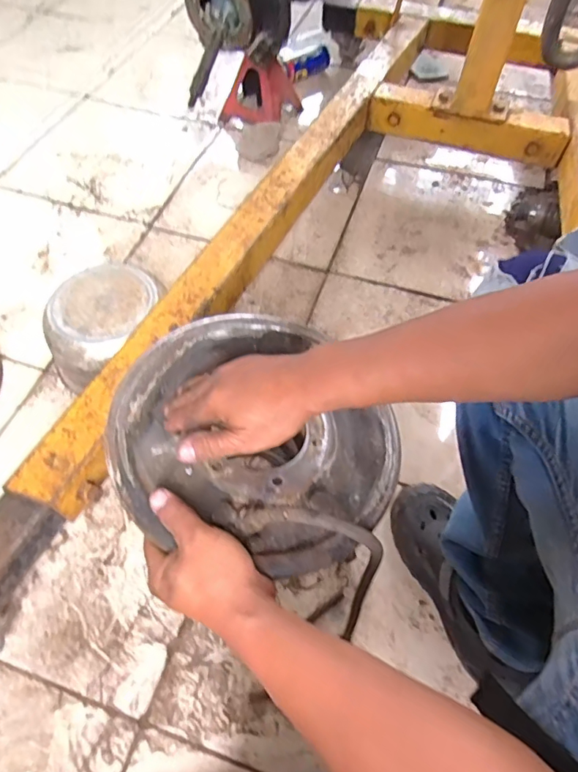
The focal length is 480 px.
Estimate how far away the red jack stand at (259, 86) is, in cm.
124.0
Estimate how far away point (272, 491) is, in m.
0.42
